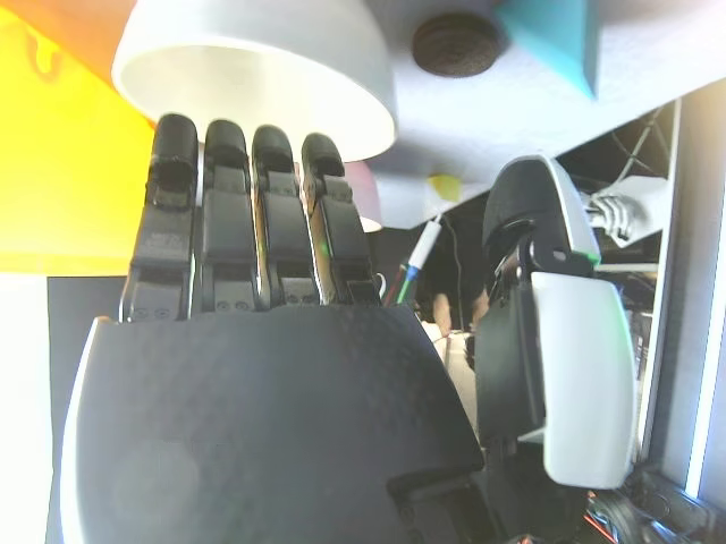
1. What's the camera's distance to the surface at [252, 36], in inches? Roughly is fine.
around 4 in
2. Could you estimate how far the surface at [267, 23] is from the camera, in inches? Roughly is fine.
around 4 in
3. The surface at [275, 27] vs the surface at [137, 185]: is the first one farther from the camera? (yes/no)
no
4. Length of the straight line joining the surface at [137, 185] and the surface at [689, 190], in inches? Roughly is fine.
around 22 in
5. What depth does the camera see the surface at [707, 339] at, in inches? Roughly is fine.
around 14 in
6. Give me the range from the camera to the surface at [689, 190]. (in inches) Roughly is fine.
around 15 in
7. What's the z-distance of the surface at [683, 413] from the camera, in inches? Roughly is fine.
around 15 in
